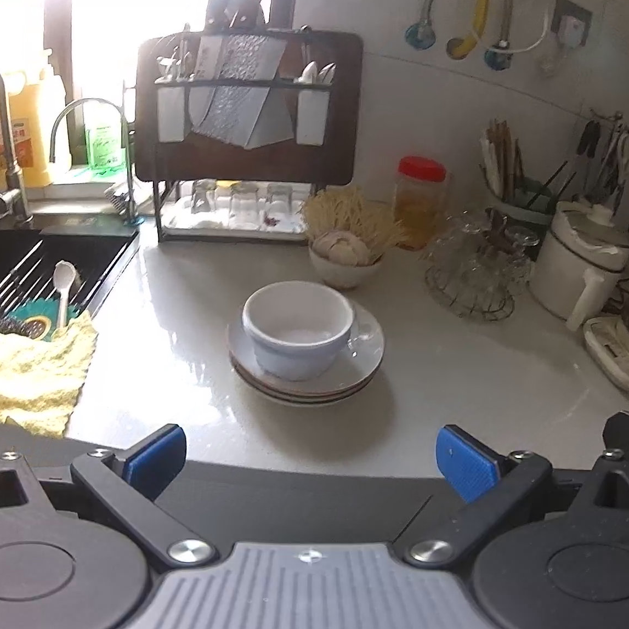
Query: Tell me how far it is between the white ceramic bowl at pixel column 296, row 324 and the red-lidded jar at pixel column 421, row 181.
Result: approx 39.7 centimeters
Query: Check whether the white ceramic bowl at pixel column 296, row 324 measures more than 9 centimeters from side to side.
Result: yes
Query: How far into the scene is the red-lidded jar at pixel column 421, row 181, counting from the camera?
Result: Depth: 70.0 centimeters.
